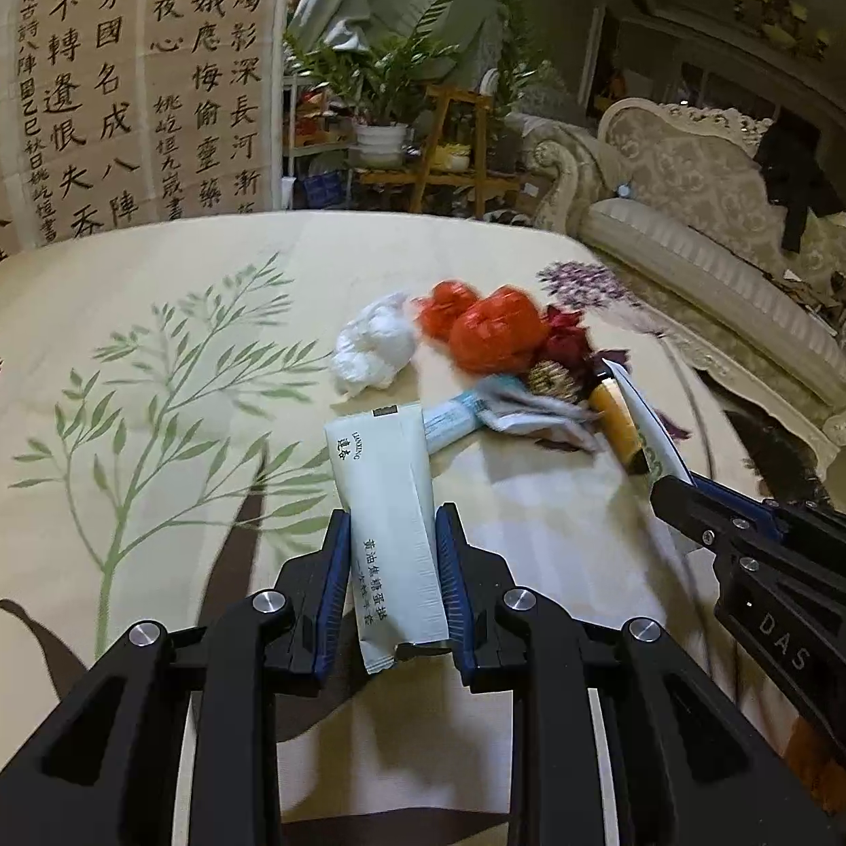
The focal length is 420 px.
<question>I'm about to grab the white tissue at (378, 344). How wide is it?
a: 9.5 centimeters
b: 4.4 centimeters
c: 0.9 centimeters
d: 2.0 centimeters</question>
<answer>b</answer>
